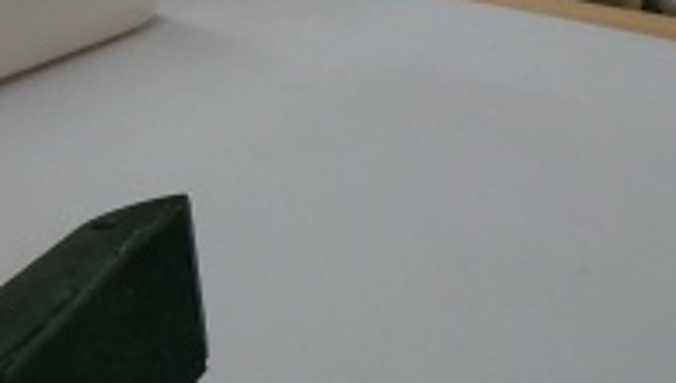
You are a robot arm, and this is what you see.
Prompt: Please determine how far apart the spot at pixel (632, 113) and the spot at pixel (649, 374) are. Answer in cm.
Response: approx 16.7 cm

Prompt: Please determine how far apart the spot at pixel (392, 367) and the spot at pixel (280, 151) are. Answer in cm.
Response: approx 14.2 cm

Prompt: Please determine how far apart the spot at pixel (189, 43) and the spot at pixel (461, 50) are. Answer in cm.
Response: approx 15.7 cm

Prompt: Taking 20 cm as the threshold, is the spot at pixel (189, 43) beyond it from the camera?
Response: Yes.

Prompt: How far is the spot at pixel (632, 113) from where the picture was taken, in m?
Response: I'd say 0.335 m.

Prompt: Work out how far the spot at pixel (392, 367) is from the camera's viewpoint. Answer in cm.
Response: Roughly 21.9 cm.

